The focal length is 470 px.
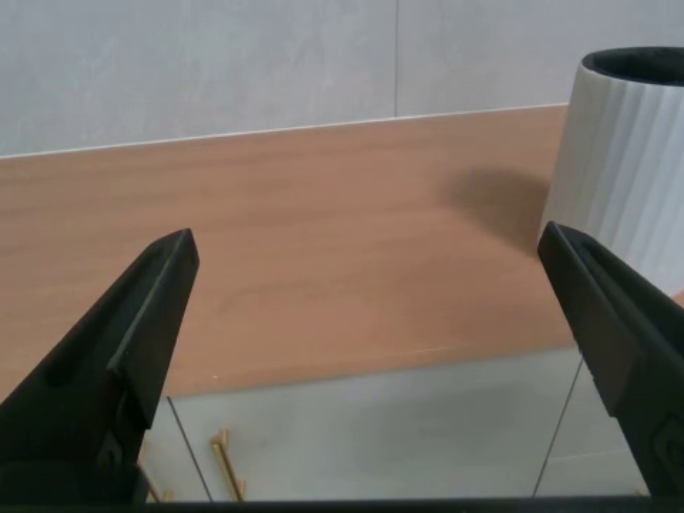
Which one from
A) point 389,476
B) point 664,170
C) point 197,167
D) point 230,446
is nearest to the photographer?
point 664,170

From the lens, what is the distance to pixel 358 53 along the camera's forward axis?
0.83 meters

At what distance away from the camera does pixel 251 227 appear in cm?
58.9

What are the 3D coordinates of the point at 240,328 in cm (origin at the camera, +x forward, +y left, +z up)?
(43.6, 9.6, -6.8)

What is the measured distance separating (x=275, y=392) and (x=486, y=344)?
0.19 m

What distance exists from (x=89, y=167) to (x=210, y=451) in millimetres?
556

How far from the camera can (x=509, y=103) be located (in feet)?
3.06

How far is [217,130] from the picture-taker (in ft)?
2.85

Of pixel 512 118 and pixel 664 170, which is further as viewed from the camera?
pixel 512 118

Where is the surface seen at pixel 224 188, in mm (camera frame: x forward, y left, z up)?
(687, 174, 100)

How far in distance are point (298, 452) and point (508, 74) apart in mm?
784

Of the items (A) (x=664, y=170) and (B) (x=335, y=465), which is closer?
(A) (x=664, y=170)

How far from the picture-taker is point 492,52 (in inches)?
34.28

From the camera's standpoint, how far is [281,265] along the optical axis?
51.8 cm

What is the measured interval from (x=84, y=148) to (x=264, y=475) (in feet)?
2.22

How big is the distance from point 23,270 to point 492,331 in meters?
0.52

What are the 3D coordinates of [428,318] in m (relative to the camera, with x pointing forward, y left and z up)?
(0.440, -0.081, -0.059)

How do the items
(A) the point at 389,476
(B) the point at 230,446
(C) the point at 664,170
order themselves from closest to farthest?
(C) the point at 664,170
(B) the point at 230,446
(A) the point at 389,476

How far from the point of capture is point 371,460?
20.19 inches

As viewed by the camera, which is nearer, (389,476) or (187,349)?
(187,349)

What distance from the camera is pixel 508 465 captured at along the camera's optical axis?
0.57 m

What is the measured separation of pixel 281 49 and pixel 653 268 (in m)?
0.66

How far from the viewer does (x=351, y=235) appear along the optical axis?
0.56 m
